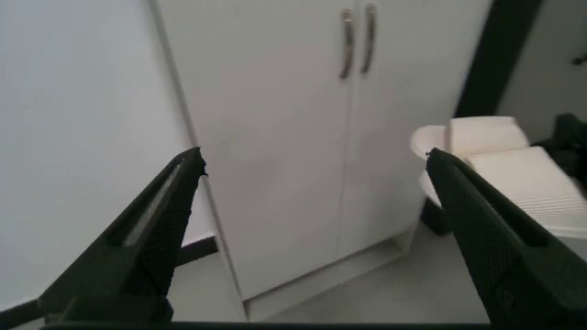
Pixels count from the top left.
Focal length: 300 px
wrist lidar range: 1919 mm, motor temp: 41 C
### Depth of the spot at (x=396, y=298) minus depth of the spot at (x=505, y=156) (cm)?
about 53 centimeters

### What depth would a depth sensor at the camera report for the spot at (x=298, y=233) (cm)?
about 58 centimeters

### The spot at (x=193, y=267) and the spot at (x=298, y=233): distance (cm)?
about 42 centimeters

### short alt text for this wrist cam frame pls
Gripper facing a closed two-door cabinet

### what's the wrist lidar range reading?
The wrist lidar range reads 1919 mm.

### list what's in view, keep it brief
Cabinet, two handles, wall, floor, pale ribbed object, gripper fingers

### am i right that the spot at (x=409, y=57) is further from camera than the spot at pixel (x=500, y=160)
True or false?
true

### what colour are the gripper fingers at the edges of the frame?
Black

